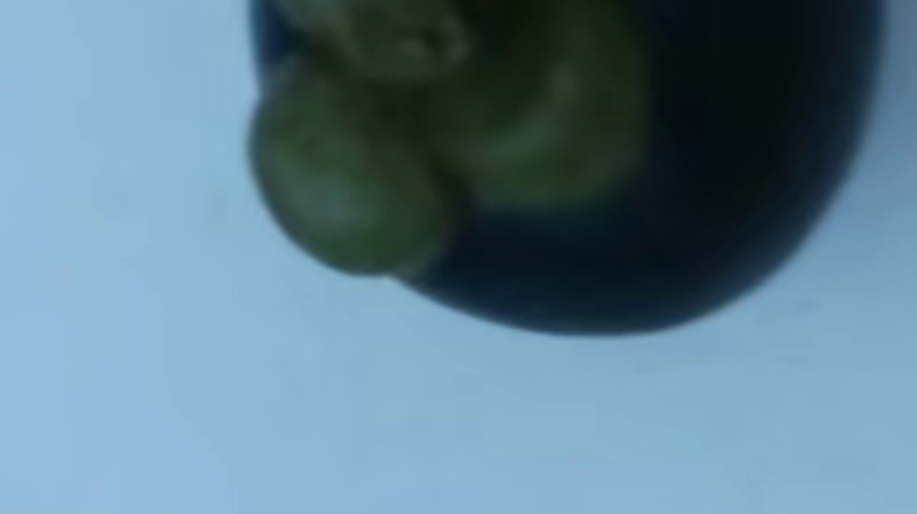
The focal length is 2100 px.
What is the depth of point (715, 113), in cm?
18.3
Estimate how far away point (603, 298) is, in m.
0.192
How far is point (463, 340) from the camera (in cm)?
25.0
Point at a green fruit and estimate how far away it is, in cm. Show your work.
Position in the image: (355, 187)
Opposite edges: (263, 96), (428, 262)
Size in pixels = √((428 - 263)² + (262 - 96)²) = 234 px
True size ≈ 2.1 cm
Distance from the camera = focal length × true size / size in pixels = 2100 × 2.1 / 234 = 18.8 cm
